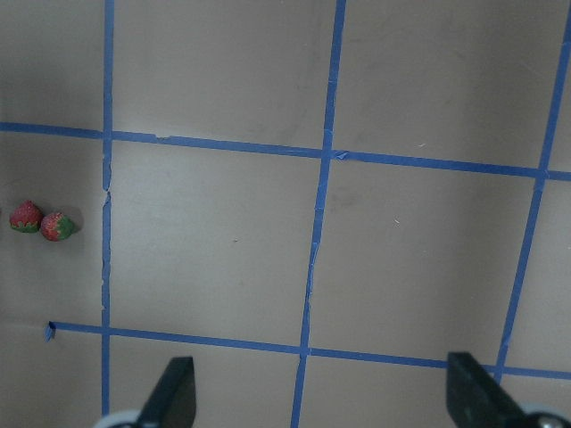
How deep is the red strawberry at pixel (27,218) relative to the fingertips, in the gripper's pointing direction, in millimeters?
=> 298 mm.
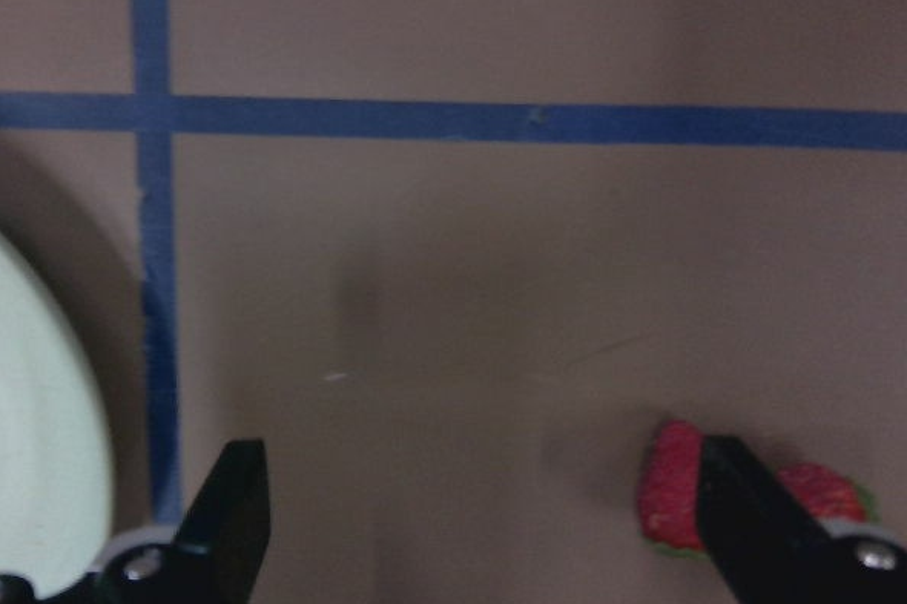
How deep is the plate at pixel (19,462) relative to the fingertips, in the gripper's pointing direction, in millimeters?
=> 40 mm.
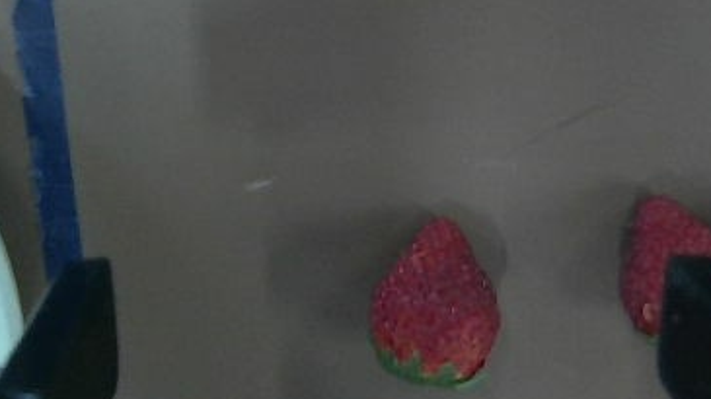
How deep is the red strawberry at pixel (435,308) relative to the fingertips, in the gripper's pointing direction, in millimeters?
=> 47 mm.
